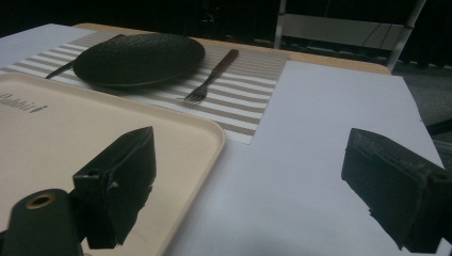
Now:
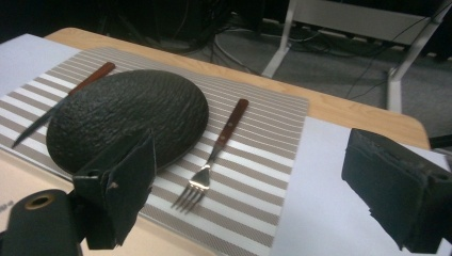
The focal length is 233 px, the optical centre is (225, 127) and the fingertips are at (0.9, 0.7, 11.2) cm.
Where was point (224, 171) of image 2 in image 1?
[217, 87]
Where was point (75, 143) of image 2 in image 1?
[95, 74]
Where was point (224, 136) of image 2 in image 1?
[217, 67]
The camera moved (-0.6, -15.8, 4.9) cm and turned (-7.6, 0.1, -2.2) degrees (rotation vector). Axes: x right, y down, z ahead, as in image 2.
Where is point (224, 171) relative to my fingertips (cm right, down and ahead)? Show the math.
Same point in image 1: (217, 87)
Lens distortion: small
With the camera's turn undone = (217, 87) rotated by (7.6, -0.1, 2.2) degrees = (219, 54)
Parallax in y = 54 - 171 = -117 px
Pixels from centre = 54 - 127 = -73 px
Depth = (focal length * move down - pixels from centre * move ahead) / parallax = (233 * (-15.8) - (-73) * 4.9) / (-117) = (-3681.4 - (-357.7)) / (-117) = -3323.7 / (-117) = 28.4 cm
Right of the camera = (x - centre x) * depth / focal length = (224 - 225) * 28.4 / 233 = -0.1 cm
Down from the camera = (y - centre y) * depth / focal length = (171 - 127) * 28.4 / 233 = 5.4 cm
Offset = (right, down, depth) - fingertips = (-0.1, 5.4, 28.4) - (0.9, 0.7, 11.2) = (-1.0, 4.7, 17.2) cm
Would the fingertips close on that exact spot? no
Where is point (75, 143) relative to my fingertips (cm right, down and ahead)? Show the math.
Same point in image 1: (95, 74)
Lens distortion: small
With the camera's turn undone = (95, 74) rotated by (7.6, -0.1, 2.2) degrees = (92, 35)
Parallax in y = 35 - 143 = -108 px
Pixels from centre = 35 - 127 = -92 px
Depth = (focal length * move down - pixels from centre * move ahead) / parallax = (233 * (-15.8) - (-92) * 4.9) / (-108) = (-3681.4 - (-450.8)) / (-108) = -3230.6 / (-108) = 29.9 cm
Right of the camera: about -19.5 cm
Down from the camera: about 2.0 cm
Offset = (right, down, depth) - fingertips = (-19.5, 2.0, 29.9) - (0.9, 0.7, 11.2) = (-20.4, 1.3, 18.7) cm
Would the fingertips close on that exact spot? no
